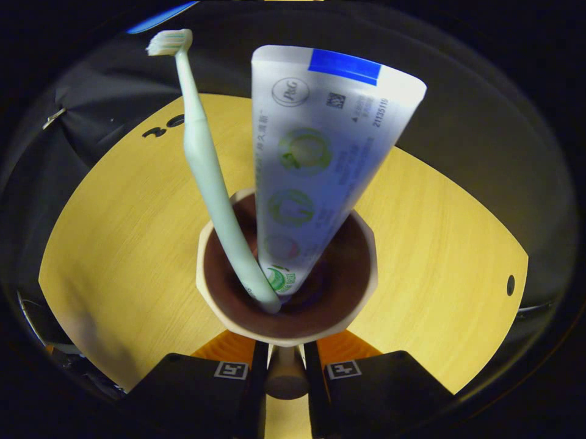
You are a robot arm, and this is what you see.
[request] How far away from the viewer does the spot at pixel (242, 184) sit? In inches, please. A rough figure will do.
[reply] approx. 10 in
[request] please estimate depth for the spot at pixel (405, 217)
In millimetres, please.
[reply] approx. 244 mm
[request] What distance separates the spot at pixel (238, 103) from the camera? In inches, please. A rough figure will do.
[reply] approx. 14 in
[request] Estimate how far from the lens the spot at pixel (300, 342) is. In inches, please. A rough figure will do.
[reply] approx. 3 in
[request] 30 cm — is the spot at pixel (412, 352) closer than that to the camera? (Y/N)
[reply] Y
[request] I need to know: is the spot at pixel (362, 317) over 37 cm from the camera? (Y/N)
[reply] N
